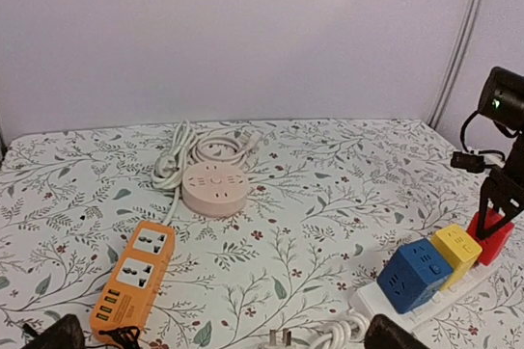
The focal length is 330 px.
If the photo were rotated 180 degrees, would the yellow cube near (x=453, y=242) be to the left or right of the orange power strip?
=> left
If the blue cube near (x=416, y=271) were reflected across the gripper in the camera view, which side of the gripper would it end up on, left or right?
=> left
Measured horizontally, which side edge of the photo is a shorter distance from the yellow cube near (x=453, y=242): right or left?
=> right
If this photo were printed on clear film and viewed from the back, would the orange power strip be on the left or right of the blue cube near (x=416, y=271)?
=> right
